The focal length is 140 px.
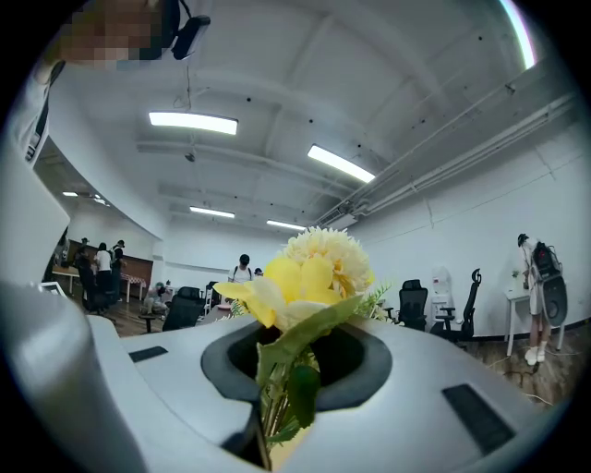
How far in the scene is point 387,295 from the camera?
9.836ft

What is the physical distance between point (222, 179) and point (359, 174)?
3.43 m

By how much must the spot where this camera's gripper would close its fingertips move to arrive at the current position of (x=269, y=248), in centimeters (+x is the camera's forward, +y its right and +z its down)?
(577.9, -122.1, 33.8)

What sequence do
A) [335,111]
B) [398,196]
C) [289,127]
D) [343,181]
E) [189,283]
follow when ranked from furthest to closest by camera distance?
[189,283] > [343,181] > [398,196] > [289,127] > [335,111]

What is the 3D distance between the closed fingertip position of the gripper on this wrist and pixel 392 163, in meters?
3.01

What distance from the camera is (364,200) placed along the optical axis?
345.6cm

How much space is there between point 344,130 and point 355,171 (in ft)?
3.23

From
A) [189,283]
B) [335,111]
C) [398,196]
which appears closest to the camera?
[335,111]

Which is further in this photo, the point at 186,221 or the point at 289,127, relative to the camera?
the point at 186,221

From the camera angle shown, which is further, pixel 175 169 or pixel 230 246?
pixel 230 246

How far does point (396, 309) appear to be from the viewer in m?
2.67

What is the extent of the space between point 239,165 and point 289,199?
189.5cm

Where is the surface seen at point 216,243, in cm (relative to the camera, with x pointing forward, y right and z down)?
(507.2, -320.9, 17.8)

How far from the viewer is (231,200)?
4.29m

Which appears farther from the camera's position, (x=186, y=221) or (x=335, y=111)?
(x=186, y=221)

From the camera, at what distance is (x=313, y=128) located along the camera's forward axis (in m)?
2.32

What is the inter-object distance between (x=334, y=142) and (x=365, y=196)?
1655mm

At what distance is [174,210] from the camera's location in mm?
4187

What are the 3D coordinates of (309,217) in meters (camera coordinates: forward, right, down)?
(5.386, 0.458, -0.828)

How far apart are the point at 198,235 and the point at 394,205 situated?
22.044ft

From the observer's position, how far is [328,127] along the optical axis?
2254mm

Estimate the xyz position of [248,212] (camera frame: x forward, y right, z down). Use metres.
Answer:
(4.890, -1.785, -0.943)

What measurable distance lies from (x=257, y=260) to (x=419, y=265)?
532.2cm

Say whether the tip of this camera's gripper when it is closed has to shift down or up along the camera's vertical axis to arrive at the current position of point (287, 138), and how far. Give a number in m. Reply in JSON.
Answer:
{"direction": "up", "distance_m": 2.129}

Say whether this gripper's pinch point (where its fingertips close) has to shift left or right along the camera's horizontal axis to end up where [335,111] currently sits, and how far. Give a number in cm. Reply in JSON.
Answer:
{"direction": "right", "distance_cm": 67.8}

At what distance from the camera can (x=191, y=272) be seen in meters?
4.47

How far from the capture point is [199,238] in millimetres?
4833
